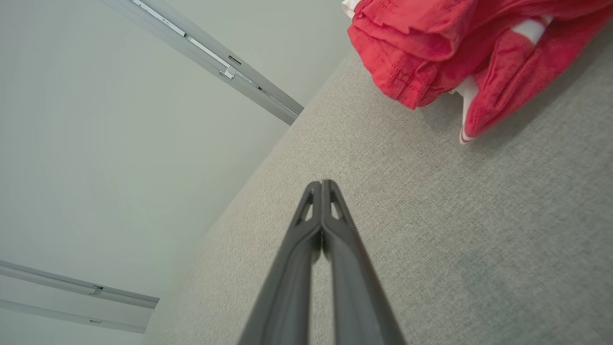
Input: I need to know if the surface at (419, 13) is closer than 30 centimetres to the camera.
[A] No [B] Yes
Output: [B] Yes
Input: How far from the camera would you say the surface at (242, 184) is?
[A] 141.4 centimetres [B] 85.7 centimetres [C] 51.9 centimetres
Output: [B] 85.7 centimetres
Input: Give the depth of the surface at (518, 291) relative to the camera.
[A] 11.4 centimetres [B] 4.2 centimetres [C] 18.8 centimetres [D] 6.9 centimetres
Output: [A] 11.4 centimetres
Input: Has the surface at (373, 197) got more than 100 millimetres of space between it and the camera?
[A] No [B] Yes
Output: [B] Yes
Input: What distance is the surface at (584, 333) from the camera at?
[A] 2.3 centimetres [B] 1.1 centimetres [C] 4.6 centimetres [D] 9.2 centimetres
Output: [D] 9.2 centimetres
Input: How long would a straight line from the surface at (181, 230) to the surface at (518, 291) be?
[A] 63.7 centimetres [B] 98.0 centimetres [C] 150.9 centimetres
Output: [B] 98.0 centimetres
